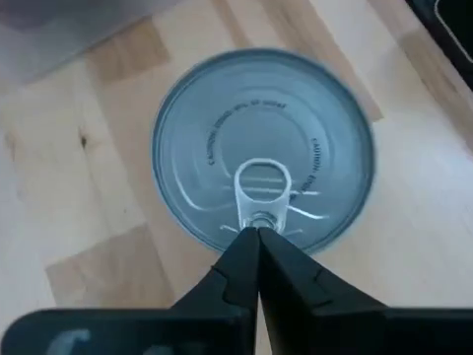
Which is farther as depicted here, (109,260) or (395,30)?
(395,30)

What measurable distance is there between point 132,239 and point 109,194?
2.4cm

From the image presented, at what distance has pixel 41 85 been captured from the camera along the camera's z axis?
0.521 feet

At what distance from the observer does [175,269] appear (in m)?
0.139

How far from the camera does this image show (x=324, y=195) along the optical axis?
139 millimetres

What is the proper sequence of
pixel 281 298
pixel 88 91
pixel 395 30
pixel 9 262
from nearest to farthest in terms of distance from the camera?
pixel 281 298 < pixel 9 262 < pixel 88 91 < pixel 395 30

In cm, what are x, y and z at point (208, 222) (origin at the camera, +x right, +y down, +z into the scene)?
(-1.2, 1.9, 13.3)

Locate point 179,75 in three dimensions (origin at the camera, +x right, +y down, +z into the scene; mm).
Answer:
(-29, -53, 166)

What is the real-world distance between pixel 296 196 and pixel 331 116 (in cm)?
4.0

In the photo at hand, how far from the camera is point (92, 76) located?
0.162 meters

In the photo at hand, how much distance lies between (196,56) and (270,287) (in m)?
0.130

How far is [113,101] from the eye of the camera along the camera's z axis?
6.26 inches

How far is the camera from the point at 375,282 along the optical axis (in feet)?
0.473

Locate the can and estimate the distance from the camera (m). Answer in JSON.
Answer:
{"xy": [265, 148], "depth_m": 0.140}

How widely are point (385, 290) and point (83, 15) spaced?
206 millimetres

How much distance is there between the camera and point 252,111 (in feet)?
0.464

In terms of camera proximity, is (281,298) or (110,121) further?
(110,121)

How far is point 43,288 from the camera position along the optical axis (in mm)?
133
